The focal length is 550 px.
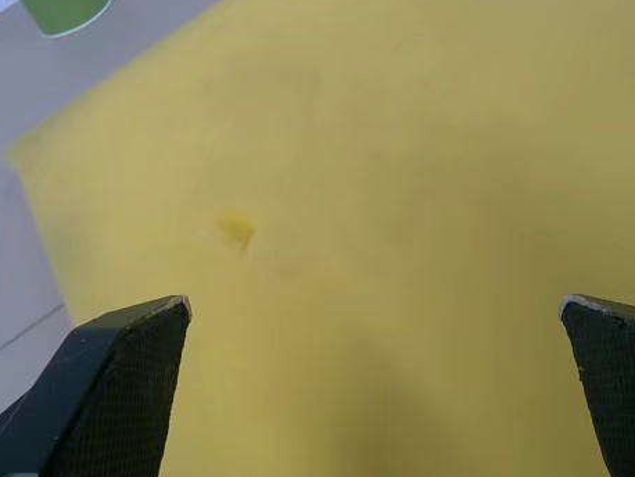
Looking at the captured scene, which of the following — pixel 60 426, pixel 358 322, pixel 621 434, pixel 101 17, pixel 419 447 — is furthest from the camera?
pixel 101 17

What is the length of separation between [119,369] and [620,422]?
0.07 meters

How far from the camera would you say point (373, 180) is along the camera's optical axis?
0.636 feet

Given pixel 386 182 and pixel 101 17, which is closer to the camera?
pixel 386 182

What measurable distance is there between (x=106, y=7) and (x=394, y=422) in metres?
0.40

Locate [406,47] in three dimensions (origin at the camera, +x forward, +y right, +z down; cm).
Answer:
(23.4, 3.8, -8.0)

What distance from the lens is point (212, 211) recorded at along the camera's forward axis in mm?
219

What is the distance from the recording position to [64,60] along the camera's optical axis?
393 mm

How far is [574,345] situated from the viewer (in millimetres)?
96

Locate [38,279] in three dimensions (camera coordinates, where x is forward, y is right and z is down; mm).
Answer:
(246, -126, 18)

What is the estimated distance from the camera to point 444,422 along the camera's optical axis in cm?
12.2

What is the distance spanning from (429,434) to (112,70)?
31.2 centimetres

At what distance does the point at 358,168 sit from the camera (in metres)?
0.20

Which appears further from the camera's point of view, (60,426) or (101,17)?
(101,17)

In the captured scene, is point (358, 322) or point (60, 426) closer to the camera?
point (60, 426)

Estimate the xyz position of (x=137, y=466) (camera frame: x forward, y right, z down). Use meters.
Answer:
(0.073, -0.025, 0.031)

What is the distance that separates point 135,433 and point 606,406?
71 millimetres

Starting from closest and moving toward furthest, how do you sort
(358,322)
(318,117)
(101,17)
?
(358,322)
(318,117)
(101,17)

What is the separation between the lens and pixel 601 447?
8.6 cm

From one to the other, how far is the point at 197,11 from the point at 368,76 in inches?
6.74

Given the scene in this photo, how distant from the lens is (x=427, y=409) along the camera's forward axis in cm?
12.7

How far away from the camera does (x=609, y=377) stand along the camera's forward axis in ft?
0.27
